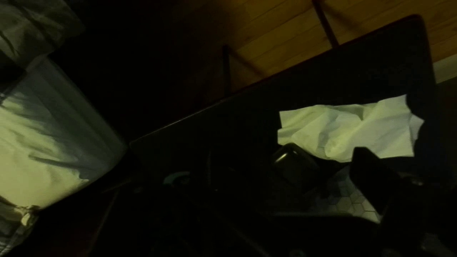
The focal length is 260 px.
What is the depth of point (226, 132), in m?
0.44
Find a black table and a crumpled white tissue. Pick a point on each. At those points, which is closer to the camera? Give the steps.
Black table: pixel (214, 128), depth ≈ 43.3 cm
Crumpled white tissue: pixel (346, 131), depth ≈ 39.1 cm
Comparison: 39.1 < 43.3
Answer: crumpled white tissue
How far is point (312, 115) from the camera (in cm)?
39.1
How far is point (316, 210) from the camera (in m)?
0.44
